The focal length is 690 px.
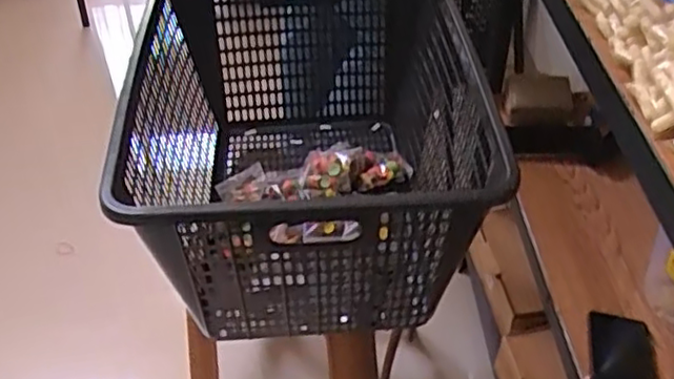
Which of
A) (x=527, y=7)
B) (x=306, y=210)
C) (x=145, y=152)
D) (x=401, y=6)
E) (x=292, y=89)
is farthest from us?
(x=527, y=7)

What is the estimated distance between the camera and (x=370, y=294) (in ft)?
2.780

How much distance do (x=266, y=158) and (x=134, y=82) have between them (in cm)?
39.5

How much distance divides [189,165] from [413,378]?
727mm

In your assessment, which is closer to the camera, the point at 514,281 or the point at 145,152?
the point at 145,152

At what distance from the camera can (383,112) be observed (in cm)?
124.5

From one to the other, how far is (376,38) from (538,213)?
1.302 feet

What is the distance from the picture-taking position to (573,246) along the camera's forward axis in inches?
40.09

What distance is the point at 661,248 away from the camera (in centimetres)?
96.3

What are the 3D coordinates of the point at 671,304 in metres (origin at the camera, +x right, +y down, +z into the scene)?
(0.450, 0.155, 0.935)

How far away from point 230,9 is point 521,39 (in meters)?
1.182

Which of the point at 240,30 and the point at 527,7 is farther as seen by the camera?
the point at 527,7

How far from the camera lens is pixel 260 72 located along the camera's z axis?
4.000 feet

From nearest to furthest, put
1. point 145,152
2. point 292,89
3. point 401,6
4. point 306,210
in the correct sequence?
1. point 306,210
2. point 145,152
3. point 401,6
4. point 292,89

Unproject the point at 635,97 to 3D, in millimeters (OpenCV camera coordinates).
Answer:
(298, -92, 682)

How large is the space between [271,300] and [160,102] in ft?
1.070

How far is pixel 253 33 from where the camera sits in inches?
46.04

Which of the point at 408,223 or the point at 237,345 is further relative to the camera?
the point at 237,345

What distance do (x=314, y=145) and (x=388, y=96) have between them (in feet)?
0.535

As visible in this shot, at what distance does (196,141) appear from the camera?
3.699 feet

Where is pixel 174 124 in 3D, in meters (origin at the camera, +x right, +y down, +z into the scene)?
(-0.241, -0.097, 1.025)

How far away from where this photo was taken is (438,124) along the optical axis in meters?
1.024

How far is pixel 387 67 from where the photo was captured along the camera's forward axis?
1210mm
